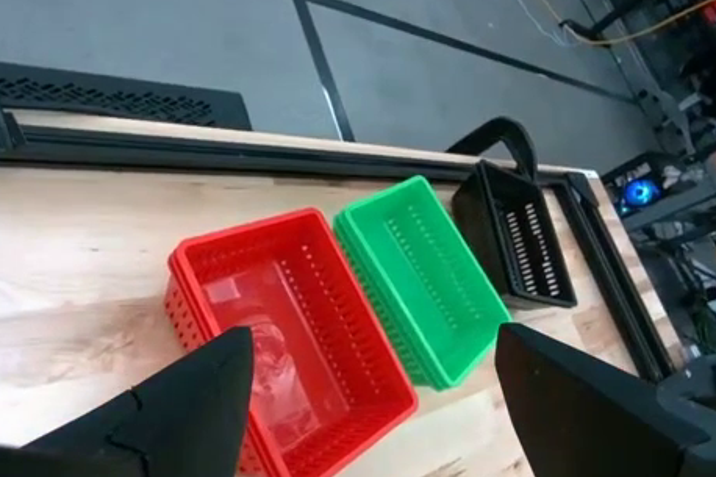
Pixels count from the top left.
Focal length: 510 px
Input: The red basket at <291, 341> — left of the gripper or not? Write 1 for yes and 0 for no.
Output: 1
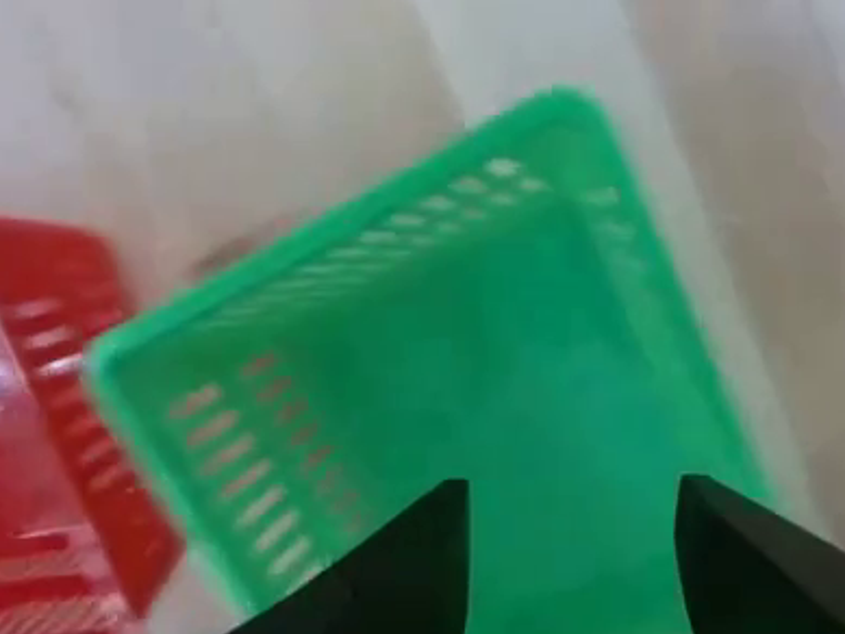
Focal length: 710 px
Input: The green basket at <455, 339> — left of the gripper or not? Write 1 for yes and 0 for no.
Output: 1
